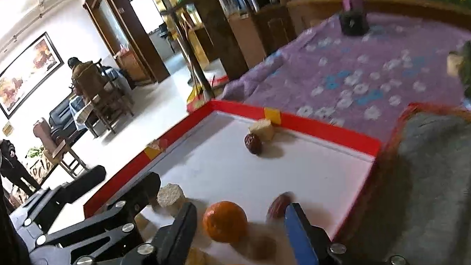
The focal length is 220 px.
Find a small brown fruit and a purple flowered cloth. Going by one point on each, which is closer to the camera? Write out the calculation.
Small brown fruit: at (253, 143), depth ≈ 24.0 cm
Purple flowered cloth: at (357, 83), depth ≈ 28.0 cm
Depths: 24.0 < 28.0
Answer: small brown fruit
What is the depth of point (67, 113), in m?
3.38
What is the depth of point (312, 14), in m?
1.14
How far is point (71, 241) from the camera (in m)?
0.09
